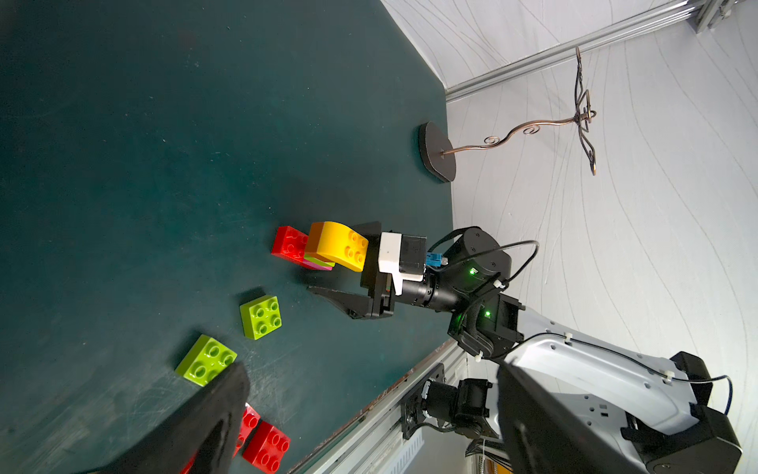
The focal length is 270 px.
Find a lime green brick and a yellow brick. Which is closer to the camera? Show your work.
Lime green brick: pixel (209, 358), depth ≈ 22.6 cm
Yellow brick: pixel (338, 244), depth ≈ 25.6 cm
Depths: 22.6 < 25.6
Closer: lime green brick
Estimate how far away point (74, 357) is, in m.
0.17
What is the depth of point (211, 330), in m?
0.24
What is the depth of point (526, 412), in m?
0.08
